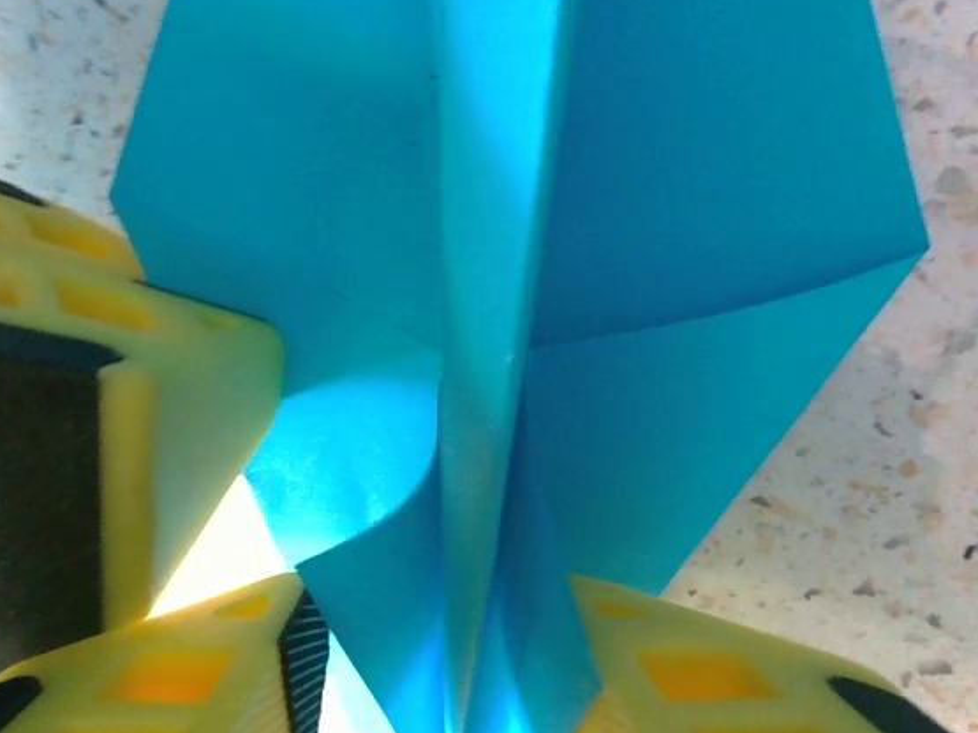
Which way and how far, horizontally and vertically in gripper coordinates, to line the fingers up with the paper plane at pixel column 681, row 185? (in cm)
right: 2.9 centimeters, up: 5.4 centimeters
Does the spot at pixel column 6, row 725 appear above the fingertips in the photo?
no
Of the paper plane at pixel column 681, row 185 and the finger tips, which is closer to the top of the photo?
the paper plane at pixel column 681, row 185
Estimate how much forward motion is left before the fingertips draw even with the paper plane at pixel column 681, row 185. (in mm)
12 millimeters
